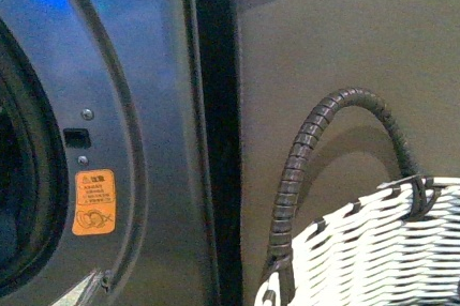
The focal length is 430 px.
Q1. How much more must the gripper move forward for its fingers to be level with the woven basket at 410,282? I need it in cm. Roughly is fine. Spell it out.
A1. eighteen centimetres

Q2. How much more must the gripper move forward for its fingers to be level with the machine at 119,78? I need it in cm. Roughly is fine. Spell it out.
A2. twenty centimetres

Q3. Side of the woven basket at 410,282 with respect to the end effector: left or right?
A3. right

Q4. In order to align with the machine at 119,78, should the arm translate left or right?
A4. left

